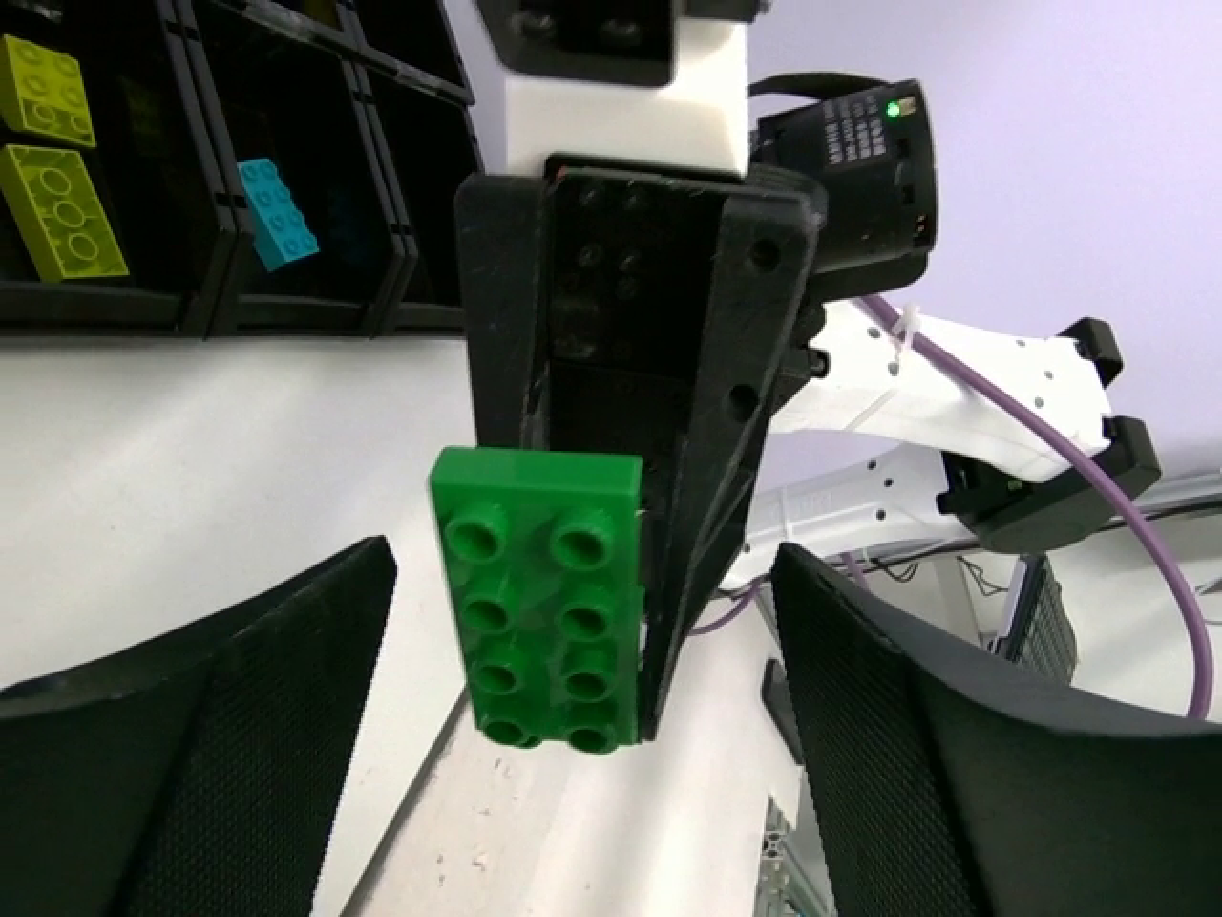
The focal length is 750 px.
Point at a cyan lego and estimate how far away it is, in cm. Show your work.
Location: (273, 211)
Endpoints: (244, 160), (294, 261)
Span in pixels = √((294 - 244)² + (261 - 160)²) = 113 px
True span ≈ 6.5 cm
Distance = focal length · true span / span in pixels = 750 · 6.5 / 113 = 43.1 cm
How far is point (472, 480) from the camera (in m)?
0.116
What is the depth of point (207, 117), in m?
0.371
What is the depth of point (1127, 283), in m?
0.673
